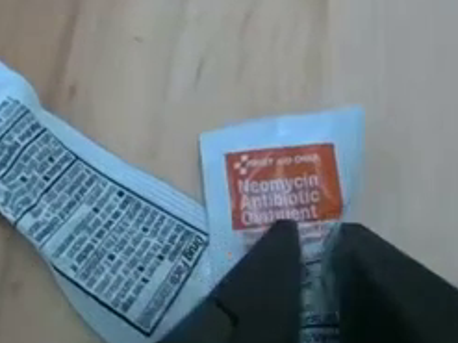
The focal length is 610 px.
<question>Can you estimate how long the orange label is? Roughly is fine.</question>
<answer>0.02m.</answer>
<question>With the gripper opened to 0.025m, will the orange label fit between the fingers?</question>
<answer>Yep.</answer>
<question>What is the distance between the camera and the orange label? Roughly is fine.</question>
<answer>0.11m.</answer>
